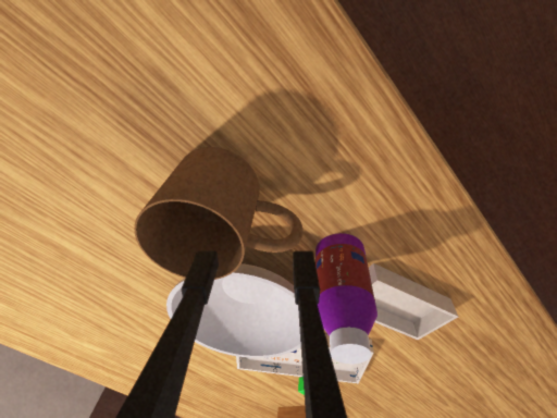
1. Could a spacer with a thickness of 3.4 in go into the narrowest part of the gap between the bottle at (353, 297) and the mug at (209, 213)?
No.
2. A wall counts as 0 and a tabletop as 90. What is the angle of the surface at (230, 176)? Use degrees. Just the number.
1
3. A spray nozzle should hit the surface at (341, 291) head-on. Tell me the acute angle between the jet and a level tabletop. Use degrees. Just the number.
1
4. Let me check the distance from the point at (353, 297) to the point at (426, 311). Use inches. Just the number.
6.9
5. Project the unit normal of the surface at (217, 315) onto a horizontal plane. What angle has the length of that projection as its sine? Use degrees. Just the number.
37
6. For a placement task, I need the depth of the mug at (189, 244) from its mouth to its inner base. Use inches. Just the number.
2.7
